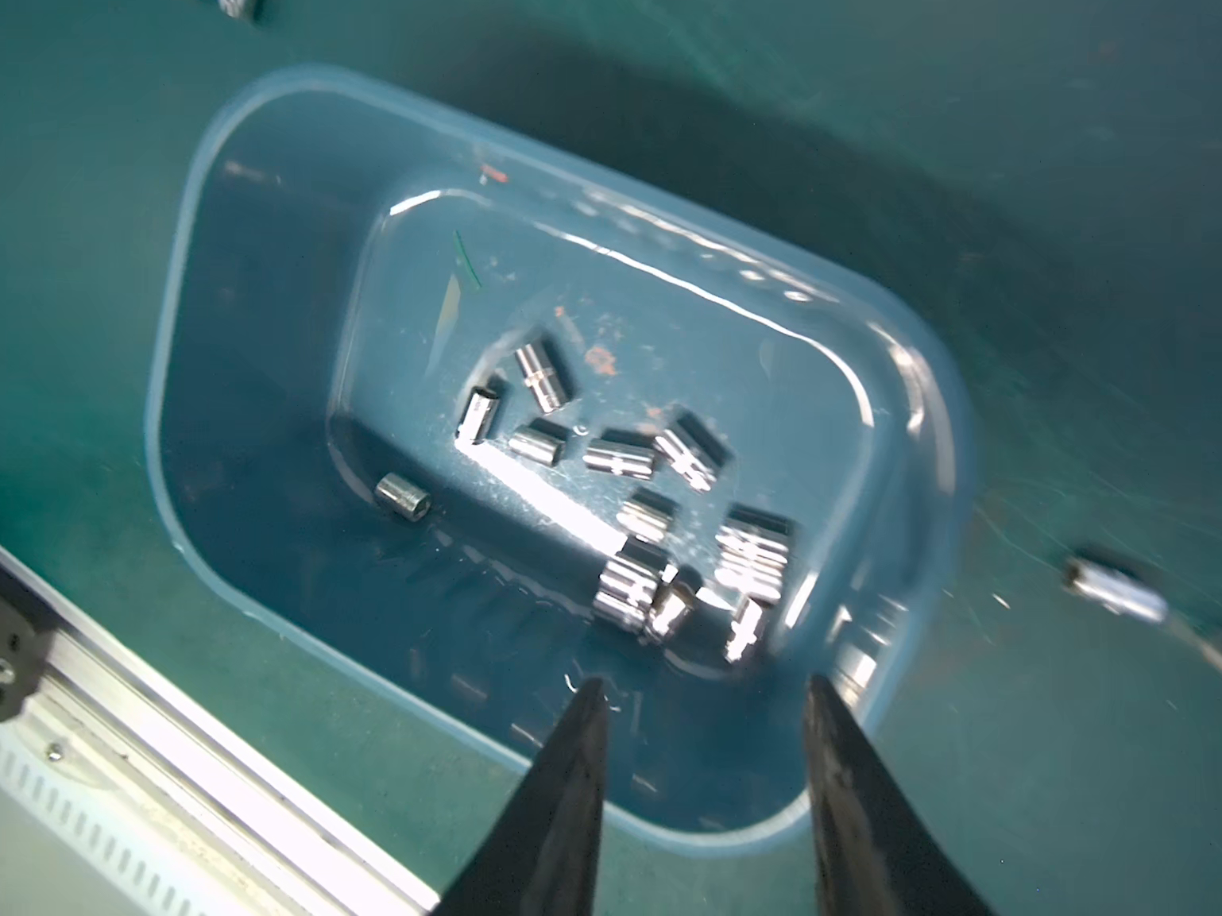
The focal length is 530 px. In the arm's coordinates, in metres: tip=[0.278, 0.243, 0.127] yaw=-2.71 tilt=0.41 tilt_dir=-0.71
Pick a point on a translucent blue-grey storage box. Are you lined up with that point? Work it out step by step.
Translucent blue-grey storage box: at (259, 308)
Spot straight below the gripper: (756, 543)
Gap right in the picture: about -0.175 m
Gap up in the picture: about 0.079 m
Picture right, in the arm's axes = (cos(yaw), sin(yaw)) = (cos(-2.71), sin(-2.71)) = (-0.908, -0.418)
Picture up, in the arm's axes = (-sin(yaw), cos(yaw)) = (0.418, -0.908)
Move = gap right * picture right + gap up * picture up = -0.175 * (-0.908, -0.418) + 0.079 * (0.418, -0.908) = (0.192, 0.001) m
Target = tip + move = (0.278, 0.243) + (0.192, 0.001) = (0.470, 0.244) m
Distance to move = sqrt(0.192^2 + 0.001^2) = 0.192 m
Lined up (within 0.02 m)? 0.192 >= 0.02, so no
